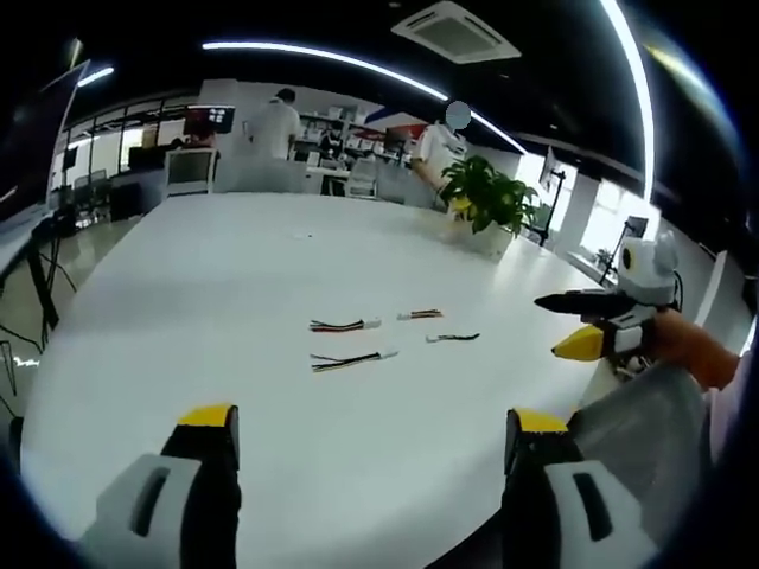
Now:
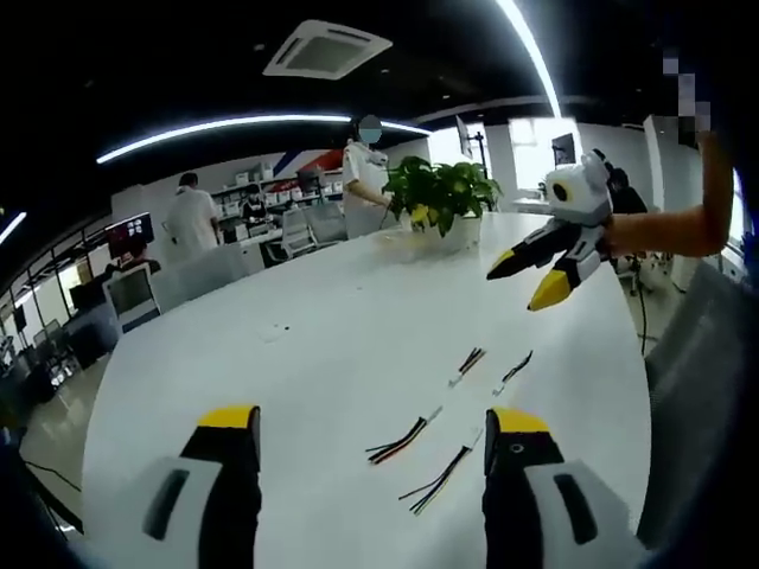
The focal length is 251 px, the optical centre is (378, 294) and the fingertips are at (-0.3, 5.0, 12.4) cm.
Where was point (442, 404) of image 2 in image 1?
[382, 320]
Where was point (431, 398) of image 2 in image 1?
[378, 316]
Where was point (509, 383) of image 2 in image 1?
[444, 342]
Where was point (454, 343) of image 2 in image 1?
[424, 299]
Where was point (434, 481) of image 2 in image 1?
[340, 360]
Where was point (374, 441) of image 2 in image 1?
[320, 319]
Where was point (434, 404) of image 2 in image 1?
[376, 317]
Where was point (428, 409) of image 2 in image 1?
[370, 317]
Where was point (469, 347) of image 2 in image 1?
[431, 307]
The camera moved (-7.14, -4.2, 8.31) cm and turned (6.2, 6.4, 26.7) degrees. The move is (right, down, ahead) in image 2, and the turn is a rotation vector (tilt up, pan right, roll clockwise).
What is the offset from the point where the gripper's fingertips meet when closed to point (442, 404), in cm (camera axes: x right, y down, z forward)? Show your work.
Same point in image 1: (382, 320)
Lens distortion: too large to triangulate
Depth ~ 24.3 cm
Right of the camera ~ 6.9 cm
Down from the camera ~ 11.7 cm
Offset = (right, down, depth) - fingertips = (6.9, 11.7, 24.3) - (-0.3, 5.0, 12.4) = (7.2, 6.7, 11.9) cm
Is that point where the fingertips would close? no
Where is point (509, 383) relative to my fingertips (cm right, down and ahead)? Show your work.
Same point in image 1: (444, 342)
Lens distortion: too large to triangulate
Depth ~ 24.7 cm
Right of the camera ~ 15.1 cm
Down from the camera ~ 10.3 cm
Offset = (right, down, depth) - fingertips = (15.1, 10.3, 24.7) - (-0.3, 5.0, 12.4) = (15.4, 5.3, 12.3) cm
Is that point where the fingertips would close? no
